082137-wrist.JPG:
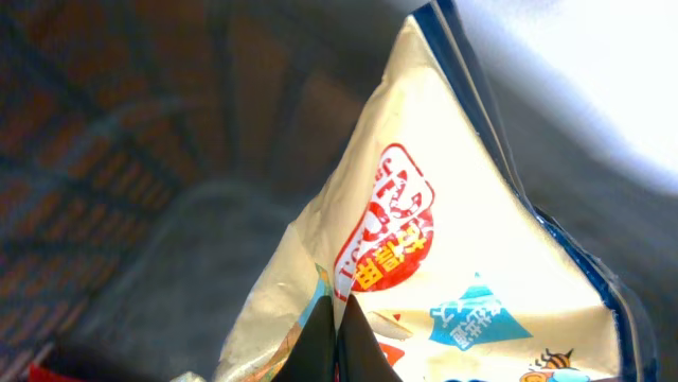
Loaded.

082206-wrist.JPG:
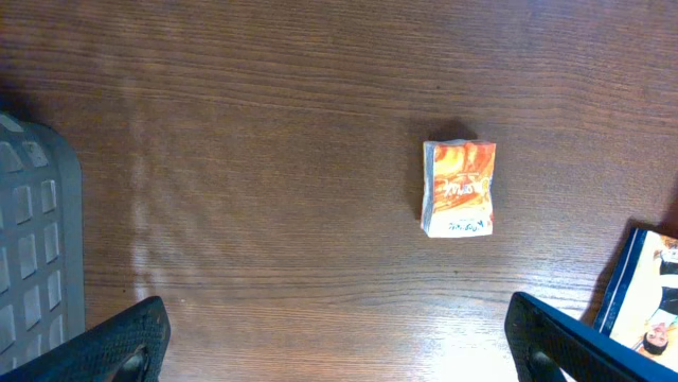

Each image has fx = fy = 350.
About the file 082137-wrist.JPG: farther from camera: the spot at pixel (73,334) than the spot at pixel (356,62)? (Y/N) N
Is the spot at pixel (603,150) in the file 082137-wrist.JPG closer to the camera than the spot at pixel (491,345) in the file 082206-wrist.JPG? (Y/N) N
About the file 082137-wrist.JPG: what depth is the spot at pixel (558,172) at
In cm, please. 43.0 cm
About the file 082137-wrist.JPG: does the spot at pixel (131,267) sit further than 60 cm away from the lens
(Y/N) N
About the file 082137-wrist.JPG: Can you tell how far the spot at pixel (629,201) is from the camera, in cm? 44.7 cm
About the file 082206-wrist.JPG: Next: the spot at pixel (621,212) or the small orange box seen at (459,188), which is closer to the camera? The small orange box seen at (459,188)
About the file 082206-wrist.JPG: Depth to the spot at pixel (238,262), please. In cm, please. 30.3 cm
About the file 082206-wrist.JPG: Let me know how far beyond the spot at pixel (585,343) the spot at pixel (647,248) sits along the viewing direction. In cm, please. 23.3 cm
